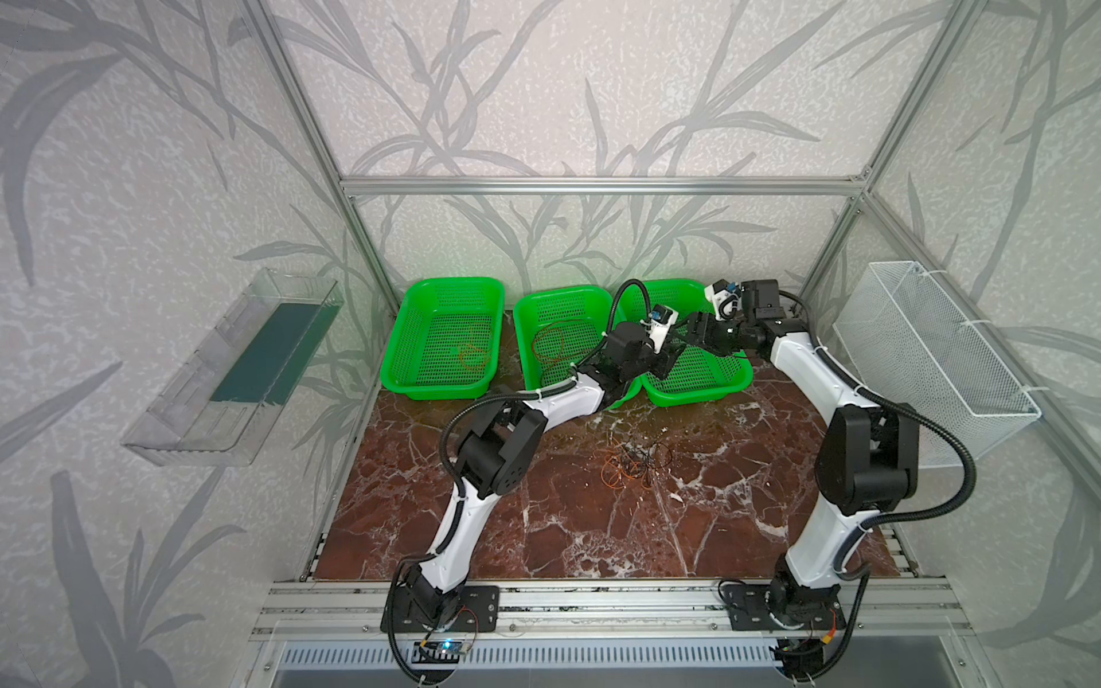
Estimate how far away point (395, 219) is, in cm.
105.4
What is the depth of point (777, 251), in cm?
114.7
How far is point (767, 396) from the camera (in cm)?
104.9
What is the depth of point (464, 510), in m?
0.59
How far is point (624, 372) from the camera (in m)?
0.80
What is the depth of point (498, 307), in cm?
111.7
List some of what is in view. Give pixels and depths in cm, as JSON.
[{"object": "orange cable", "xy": [471, 353], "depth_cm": 112.8}, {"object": "tangled cable pile", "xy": [626, 458], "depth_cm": 93.0}, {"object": "aluminium frame", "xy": [865, 184], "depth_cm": 95.5}]
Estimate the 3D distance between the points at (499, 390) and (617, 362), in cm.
25.0
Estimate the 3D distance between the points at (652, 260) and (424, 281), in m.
0.64
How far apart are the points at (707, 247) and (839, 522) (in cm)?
76.6
